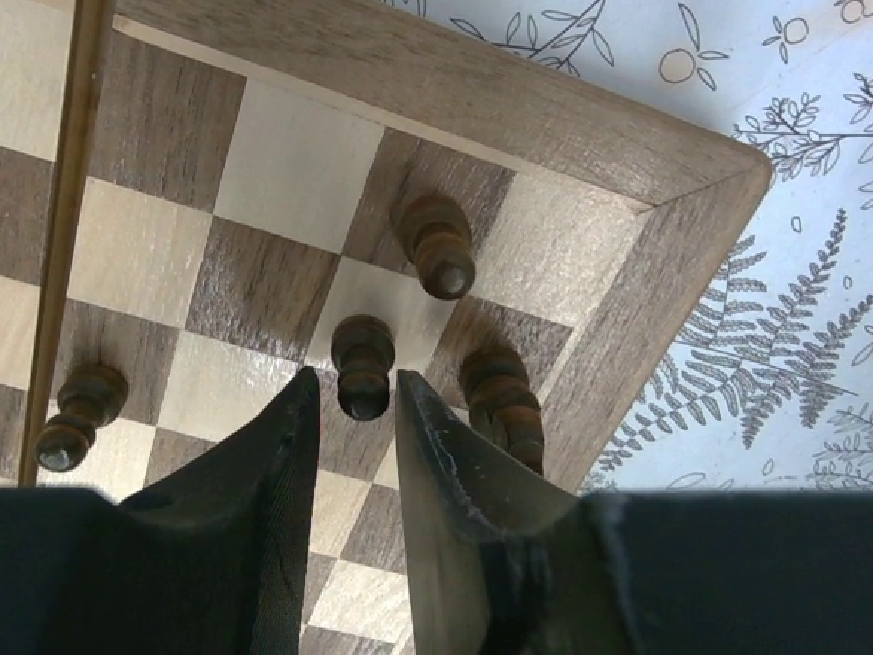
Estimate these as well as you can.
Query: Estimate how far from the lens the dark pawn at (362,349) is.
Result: 14.7 cm.
